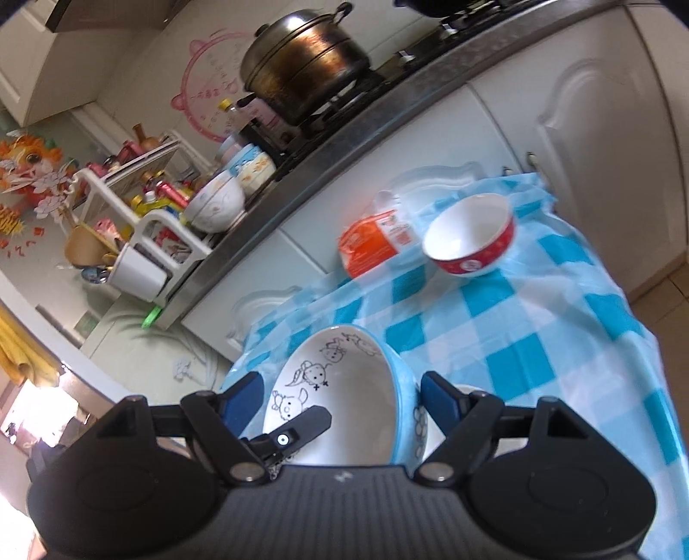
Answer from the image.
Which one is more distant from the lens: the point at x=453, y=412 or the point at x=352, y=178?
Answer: the point at x=352, y=178
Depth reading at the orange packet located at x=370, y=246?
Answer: 45.7 cm
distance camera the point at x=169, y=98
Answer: 80.5 cm
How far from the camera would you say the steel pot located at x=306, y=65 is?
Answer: 48.3 cm
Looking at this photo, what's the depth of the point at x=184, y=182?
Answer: 83.6 cm
